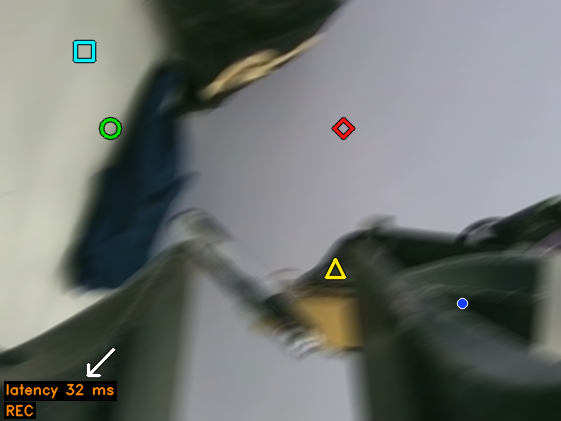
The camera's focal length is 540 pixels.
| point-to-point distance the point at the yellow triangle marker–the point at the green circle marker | 35.9 centimetres |
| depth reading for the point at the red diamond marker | 80.2 centimetres |
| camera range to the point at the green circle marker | 53.6 centimetres |
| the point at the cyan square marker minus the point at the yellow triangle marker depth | 17.3 centimetres |
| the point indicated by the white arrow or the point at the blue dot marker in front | the point indicated by the white arrow |
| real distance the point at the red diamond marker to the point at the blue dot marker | 56.4 centimetres |
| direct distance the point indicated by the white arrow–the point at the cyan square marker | 41.6 centimetres |
